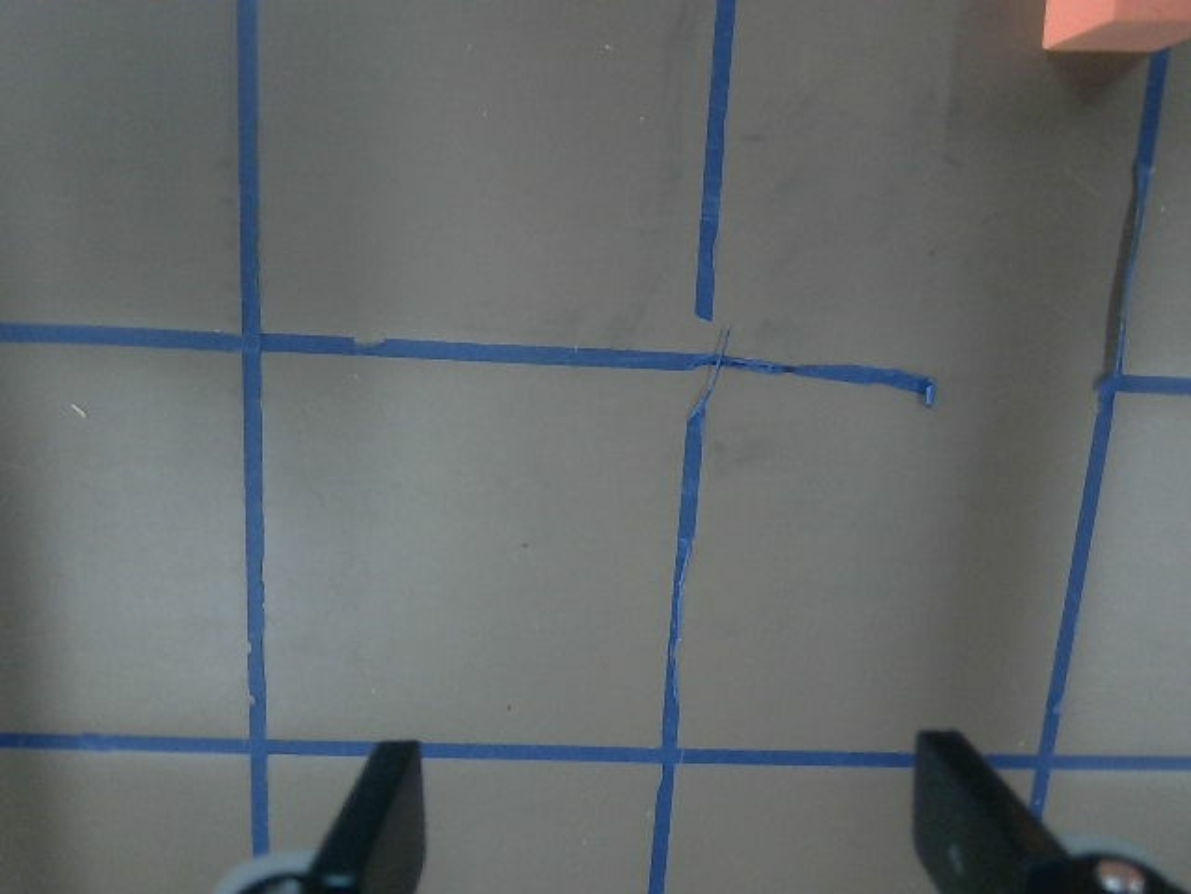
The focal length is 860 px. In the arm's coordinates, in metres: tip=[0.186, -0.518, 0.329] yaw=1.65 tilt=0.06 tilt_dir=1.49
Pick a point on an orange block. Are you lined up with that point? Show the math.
Orange block: at (1136, 32)
Where the gripper would land: (591, 486)
Gap right in the image ~ 0.268 m
Gap up in the image ~ 0.227 m
Image right, in the arm's axes = (cos(yaw), sin(yaw)) = (cos(1.65), sin(1.65)) = (-0.079, 0.997)
Image up, in the arm's axes = (-sin(yaw), cos(yaw)) = (-0.997, -0.079)
Move = gap right * image right + gap up * image up = 0.268 * (-0.079, 0.997) + 0.227 * (-0.997, -0.079) = (-0.247, 0.249) m
Goal = tip + move = (0.186, -0.518) + (-0.247, 0.249) = (-0.061, -0.269) m
Length of the move = sqrt((-0.247)**2 + 0.249**2) = 0.351 m
Lined up (within 0.02 m)? 0.351 >= 0.02, so no
